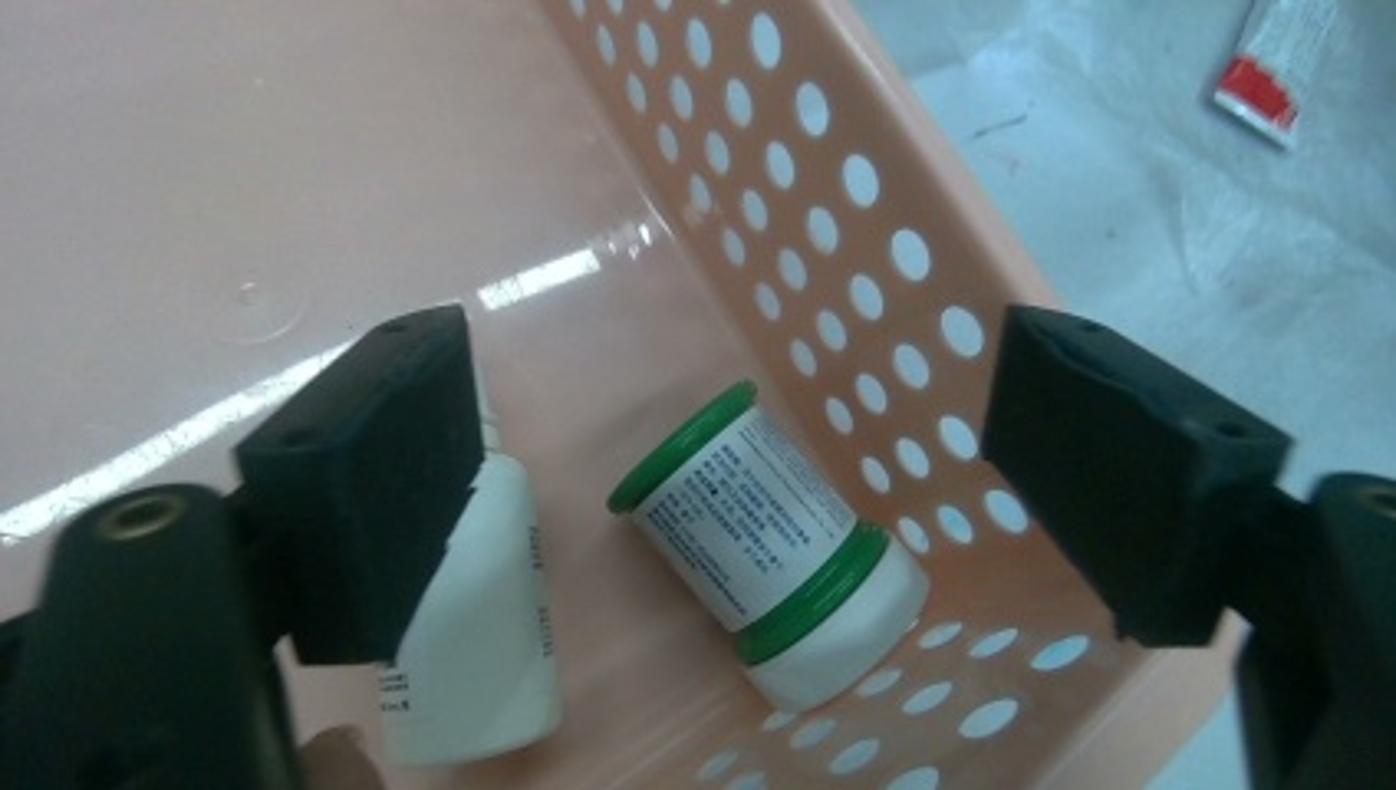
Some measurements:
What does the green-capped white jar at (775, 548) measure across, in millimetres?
33
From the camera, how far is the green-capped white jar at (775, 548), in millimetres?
129
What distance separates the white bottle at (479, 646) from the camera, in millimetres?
123
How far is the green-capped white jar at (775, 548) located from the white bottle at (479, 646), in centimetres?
5.4
